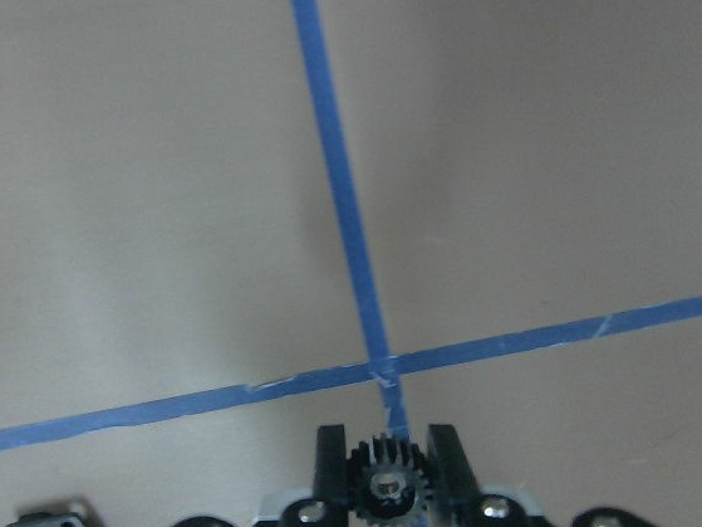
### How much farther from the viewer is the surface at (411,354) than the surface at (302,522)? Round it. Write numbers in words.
Sixteen centimetres

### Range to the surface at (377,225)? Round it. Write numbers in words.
Twenty-five centimetres

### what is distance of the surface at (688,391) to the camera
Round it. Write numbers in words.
Twenty-eight centimetres

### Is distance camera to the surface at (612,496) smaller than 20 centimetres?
No

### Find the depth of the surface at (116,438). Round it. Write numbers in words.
Twenty-seven centimetres

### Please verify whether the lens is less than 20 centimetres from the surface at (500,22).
No

